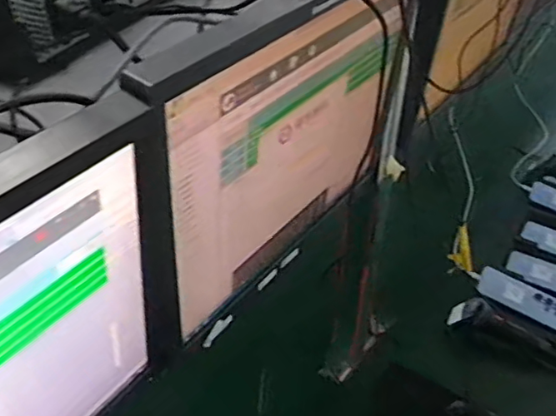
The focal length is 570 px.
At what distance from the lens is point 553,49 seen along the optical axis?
1.30 metres

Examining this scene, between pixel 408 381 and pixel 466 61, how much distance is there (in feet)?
1.63

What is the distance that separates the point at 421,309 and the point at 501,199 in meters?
0.35

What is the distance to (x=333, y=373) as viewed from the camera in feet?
3.12

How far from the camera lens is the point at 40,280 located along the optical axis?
1.060 feet

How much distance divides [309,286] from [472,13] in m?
0.48

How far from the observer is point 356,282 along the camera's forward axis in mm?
931

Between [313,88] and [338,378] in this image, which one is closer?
[313,88]

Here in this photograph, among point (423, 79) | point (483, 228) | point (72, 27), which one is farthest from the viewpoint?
point (483, 228)

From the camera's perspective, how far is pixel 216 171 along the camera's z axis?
43.0 centimetres

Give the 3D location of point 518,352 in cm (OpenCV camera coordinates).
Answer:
(40.3, 24.2, 95.7)

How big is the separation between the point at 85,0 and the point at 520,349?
0.85m

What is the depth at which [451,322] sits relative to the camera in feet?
3.28

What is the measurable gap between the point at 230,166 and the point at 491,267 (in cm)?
78.3

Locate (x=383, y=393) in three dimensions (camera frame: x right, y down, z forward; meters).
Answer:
(0.167, 0.293, 0.901)

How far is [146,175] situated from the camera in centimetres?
36.3

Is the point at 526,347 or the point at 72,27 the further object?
the point at 526,347

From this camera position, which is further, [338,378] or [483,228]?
[483,228]

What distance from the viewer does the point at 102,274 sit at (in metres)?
0.37

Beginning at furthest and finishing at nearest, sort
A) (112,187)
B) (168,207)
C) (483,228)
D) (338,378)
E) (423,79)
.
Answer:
(483,228)
(338,378)
(423,79)
(168,207)
(112,187)

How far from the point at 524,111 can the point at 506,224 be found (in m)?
0.28

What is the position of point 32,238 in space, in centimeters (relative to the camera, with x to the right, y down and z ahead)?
(-13.1, 1.6, 30.0)

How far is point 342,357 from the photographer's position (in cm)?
96.5
